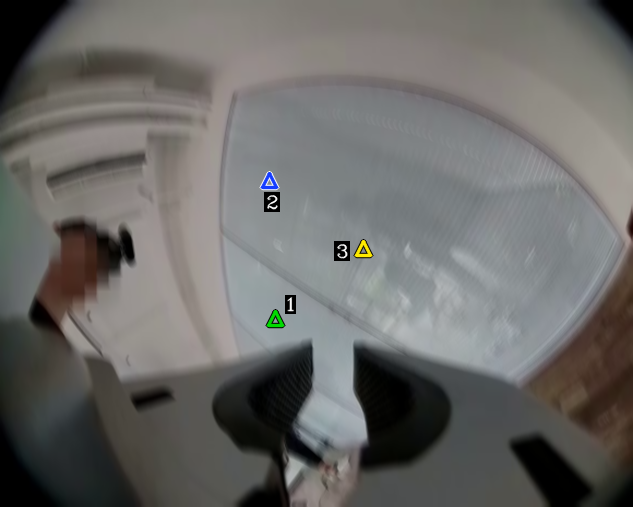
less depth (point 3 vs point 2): point 3
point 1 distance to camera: 1.11 m
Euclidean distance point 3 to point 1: 0.84 m
